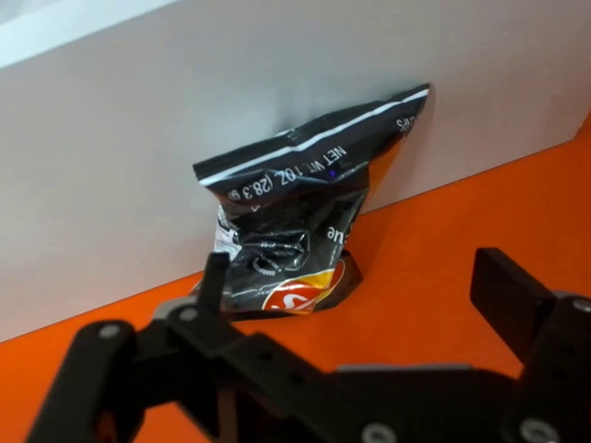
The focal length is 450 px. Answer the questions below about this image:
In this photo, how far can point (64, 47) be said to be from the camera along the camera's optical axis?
0.156 m

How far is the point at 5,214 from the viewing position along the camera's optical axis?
21.6cm

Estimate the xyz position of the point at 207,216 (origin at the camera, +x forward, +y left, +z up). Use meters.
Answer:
(0.270, 0.054, 0.003)

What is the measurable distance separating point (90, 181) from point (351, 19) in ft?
0.467

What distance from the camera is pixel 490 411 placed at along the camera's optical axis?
84 mm

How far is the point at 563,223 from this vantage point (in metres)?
0.306

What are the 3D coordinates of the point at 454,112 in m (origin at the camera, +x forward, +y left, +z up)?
(0.262, -0.090, 0.062)

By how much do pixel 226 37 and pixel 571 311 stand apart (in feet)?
0.478

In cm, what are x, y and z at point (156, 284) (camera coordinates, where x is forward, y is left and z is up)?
(32.3, 10.2, -4.6)

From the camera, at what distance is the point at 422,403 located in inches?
3.37

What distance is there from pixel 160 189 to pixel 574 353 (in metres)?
0.197

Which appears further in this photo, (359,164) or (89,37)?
(359,164)

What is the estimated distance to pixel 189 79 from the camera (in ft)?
0.605

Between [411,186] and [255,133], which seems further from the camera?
[411,186]

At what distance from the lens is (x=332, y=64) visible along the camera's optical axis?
203 mm

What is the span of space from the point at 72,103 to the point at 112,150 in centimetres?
3.2

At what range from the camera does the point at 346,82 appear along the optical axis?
0.704 ft

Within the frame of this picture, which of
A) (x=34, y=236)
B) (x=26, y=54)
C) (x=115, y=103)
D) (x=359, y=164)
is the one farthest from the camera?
(x=34, y=236)

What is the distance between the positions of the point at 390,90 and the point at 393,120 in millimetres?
25

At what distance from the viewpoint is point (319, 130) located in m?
0.206

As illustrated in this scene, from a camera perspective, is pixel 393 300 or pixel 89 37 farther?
pixel 393 300

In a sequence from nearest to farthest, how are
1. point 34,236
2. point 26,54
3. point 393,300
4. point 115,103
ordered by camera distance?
point 26,54
point 115,103
point 34,236
point 393,300

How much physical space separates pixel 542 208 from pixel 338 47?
0.199 metres
